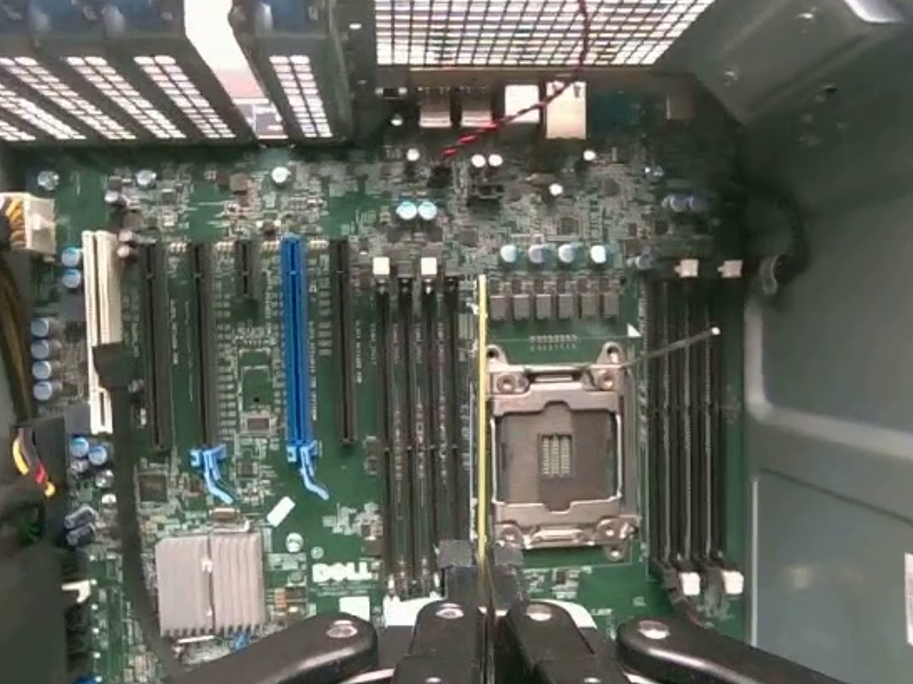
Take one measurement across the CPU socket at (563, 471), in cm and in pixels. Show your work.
Physical size: about 8.3 cm
Edges: (561, 365), (565, 545)
Size in pixels = sqrt((565 - 561)^2 + (545 - 365)^2) = 180 px
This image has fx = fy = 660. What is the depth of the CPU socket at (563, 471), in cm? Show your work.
Distance = focal length * physical size / size in pixels = 660 * 8.3 / 180 = 30.4 cm
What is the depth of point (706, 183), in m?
0.307
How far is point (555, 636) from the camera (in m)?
0.101
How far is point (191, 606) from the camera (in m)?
0.287
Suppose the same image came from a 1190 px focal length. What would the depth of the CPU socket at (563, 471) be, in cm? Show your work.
Distance = focal length * physical size / size in pixels = 1190 * 8.3 / 180 = 54.9 cm
